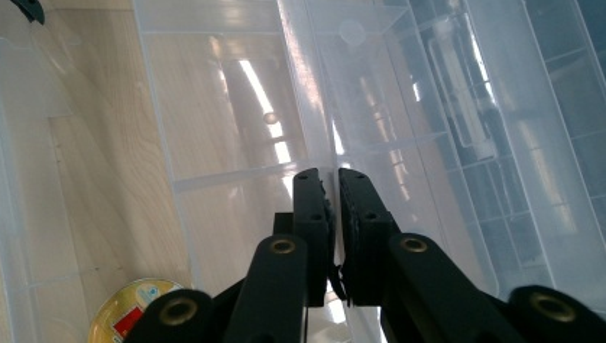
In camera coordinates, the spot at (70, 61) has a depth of 25 centimeters.
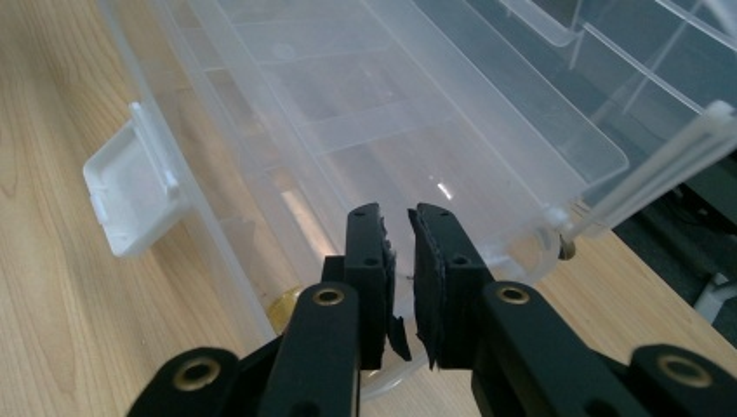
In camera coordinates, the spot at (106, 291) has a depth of 23 centimeters.
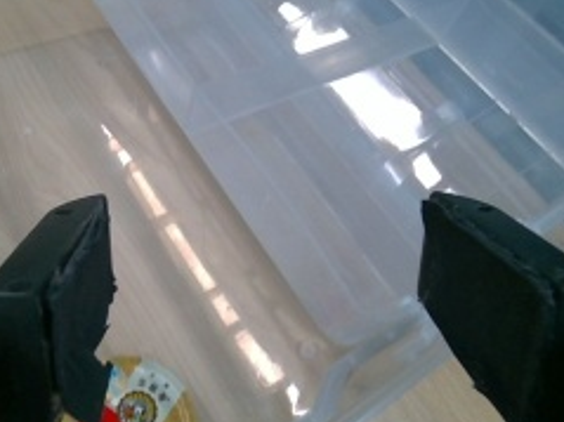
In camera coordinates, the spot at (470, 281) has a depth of 9 centimeters.
